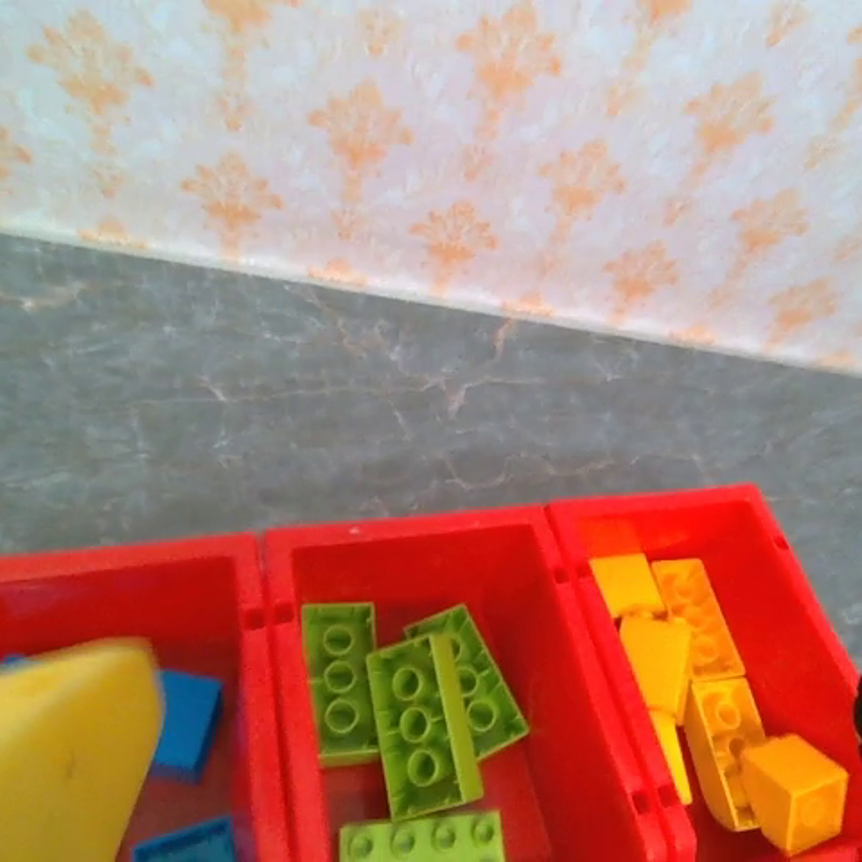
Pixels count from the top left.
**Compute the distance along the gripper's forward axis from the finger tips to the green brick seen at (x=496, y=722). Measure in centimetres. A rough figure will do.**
15 centimetres

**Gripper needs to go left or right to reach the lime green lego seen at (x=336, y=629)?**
left

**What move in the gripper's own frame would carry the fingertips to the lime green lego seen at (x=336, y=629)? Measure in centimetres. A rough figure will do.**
left: 7 centimetres, down: 14 centimetres and forward: 17 centimetres

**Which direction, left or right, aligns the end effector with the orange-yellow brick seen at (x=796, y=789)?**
right

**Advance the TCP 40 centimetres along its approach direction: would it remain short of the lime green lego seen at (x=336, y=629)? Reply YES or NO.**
NO

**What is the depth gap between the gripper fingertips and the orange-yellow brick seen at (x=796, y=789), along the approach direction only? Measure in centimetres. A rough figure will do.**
13 centimetres

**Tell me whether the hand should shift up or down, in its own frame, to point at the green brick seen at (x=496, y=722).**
down

